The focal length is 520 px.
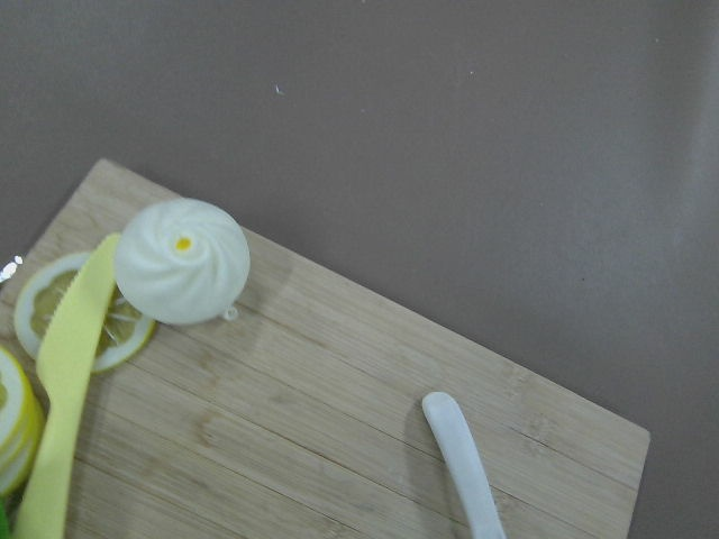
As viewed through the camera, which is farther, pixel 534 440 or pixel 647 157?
pixel 647 157

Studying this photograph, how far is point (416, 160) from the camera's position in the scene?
32.3cm

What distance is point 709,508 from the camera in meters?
0.30

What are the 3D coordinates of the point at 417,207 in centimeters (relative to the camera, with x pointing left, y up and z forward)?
(-3.4, 3.9, 31.4)

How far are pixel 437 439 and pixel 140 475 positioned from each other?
0.446ft

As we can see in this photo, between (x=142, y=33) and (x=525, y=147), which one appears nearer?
(x=142, y=33)

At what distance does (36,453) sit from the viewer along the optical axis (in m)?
0.22

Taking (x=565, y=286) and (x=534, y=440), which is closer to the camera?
(x=534, y=440)

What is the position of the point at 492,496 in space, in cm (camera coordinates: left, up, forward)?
(-6.2, -10.6, 24.6)

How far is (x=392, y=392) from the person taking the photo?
10.38 inches

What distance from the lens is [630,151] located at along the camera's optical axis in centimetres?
36.1

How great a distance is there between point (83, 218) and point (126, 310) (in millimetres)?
53

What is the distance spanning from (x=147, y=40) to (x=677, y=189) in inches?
14.06

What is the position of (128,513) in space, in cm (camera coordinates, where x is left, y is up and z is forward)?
(9.9, -10.3, 22.3)

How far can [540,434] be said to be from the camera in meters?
0.28

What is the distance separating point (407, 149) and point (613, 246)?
147 mm

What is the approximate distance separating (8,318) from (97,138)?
4.21 inches

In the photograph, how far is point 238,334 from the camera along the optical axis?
0.837 feet

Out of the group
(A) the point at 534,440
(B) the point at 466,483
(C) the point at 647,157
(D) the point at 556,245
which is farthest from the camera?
(C) the point at 647,157

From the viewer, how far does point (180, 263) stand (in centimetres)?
22.0

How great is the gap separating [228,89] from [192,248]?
0.432 feet

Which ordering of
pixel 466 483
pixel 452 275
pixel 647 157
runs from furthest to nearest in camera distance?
1. pixel 647 157
2. pixel 452 275
3. pixel 466 483

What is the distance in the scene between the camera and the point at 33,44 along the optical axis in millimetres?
291
